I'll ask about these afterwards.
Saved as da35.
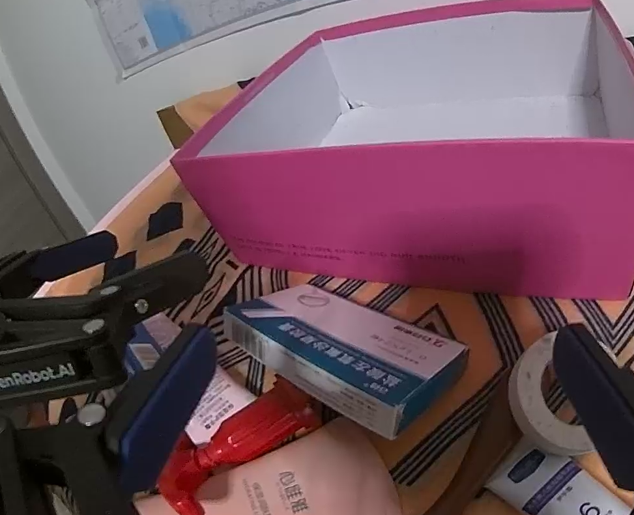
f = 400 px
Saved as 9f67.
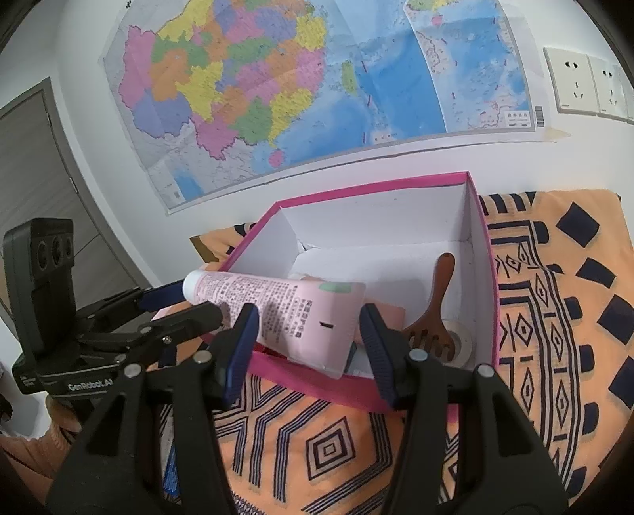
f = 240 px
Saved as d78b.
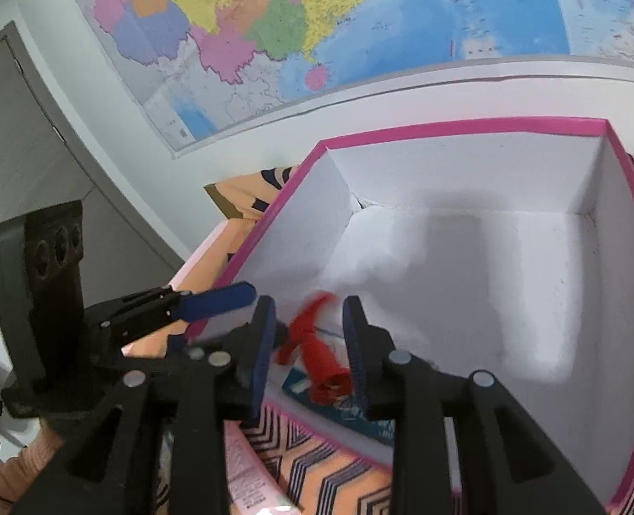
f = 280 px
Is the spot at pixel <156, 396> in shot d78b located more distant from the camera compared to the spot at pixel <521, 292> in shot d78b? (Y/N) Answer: N.
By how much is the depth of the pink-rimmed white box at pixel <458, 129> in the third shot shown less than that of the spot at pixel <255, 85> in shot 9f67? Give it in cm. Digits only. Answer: 12.1
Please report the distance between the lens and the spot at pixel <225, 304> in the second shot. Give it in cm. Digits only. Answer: 15.5
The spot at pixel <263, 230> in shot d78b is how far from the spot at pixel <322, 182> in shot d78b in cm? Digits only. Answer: 9.2
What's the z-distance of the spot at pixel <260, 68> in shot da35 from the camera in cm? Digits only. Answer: 52.1
